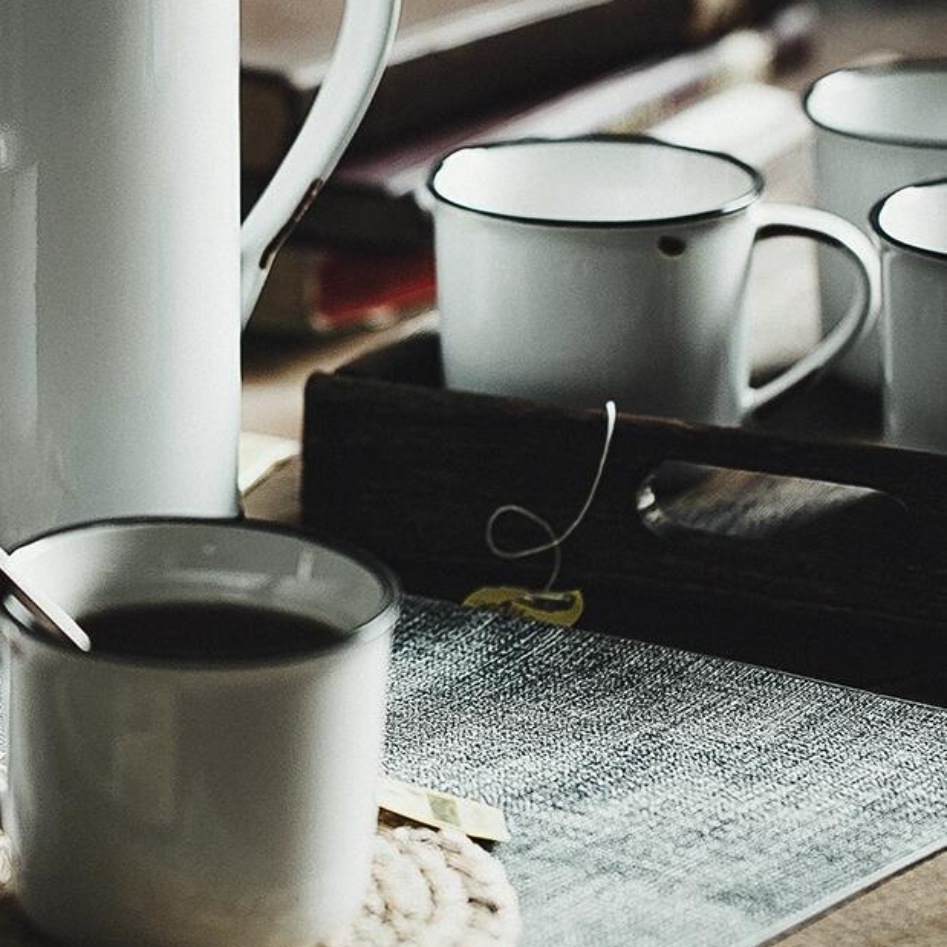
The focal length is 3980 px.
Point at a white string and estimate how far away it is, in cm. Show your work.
Location: (542, 522)
Edges: (516, 559), (615, 403)
Apparent size = sqrt((615 - 516)^2 + (559 - 403)^2) = 185 px
True size: about 5.0 cm
Depth = focal length * true size / apparent size = 3980 * 5.0 / 185 = 107.6 cm
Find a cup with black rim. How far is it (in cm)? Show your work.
Location: (179, 736)
Edges: (29, 542), (331, 935)
Apparent size = sqrt((331 - 29)^2 + (935 - 542)^2) = 496 px
True size: about 10.5 cm
Depth = focal length * true size / apparent size = 3980 * 10.5 / 496 = 84.3 cm
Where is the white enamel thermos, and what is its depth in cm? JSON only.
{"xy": [13, 39], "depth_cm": 97.0}
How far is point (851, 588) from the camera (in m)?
1.033
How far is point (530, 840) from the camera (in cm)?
92.5
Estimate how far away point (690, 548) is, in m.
1.054
